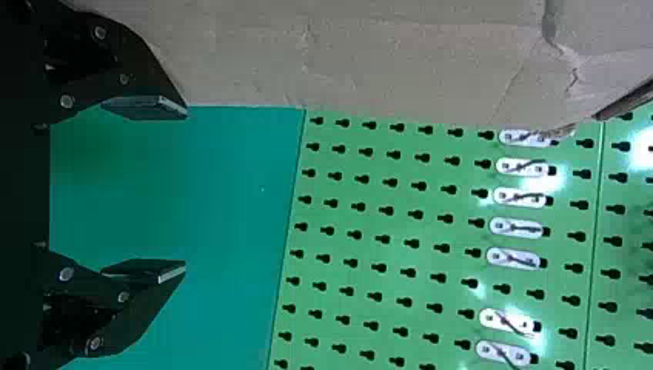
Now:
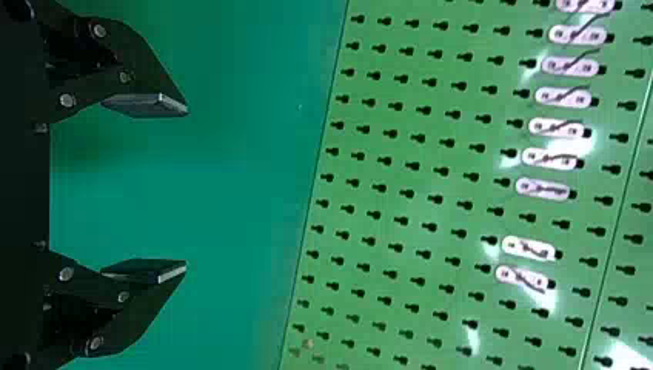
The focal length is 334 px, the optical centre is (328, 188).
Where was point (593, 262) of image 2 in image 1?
[572, 333]
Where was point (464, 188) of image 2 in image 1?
[435, 260]
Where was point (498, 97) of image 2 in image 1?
[461, 168]
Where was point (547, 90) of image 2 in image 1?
[507, 160]
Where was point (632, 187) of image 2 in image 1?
[598, 254]
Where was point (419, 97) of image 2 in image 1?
[385, 169]
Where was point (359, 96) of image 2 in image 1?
[325, 169]
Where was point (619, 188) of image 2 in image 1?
[586, 255]
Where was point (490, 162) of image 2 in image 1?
[459, 232]
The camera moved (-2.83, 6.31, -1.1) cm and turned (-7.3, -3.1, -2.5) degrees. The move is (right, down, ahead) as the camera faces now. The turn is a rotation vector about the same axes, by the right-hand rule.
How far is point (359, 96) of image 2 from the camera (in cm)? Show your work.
Same point in image 1: (325, 169)
Lens distortion: small
Without the rotation = (325, 169) rotated by (7.3, 3.1, 2.5) degrees = (345, 126)
Parallax in y = 126 − 96 = 30 px
Pixels from centre = 126 − 188 = -62 px
Depth = (focal length × move down − pixels from centre × move ahead) ÷ parallax = (334 × 6.31 − (-62) × (-1.1)) ÷ 30 = (2107.54 − 68.2) ÷ 30 = 2039.34 ÷ 30 = 68.0 cm
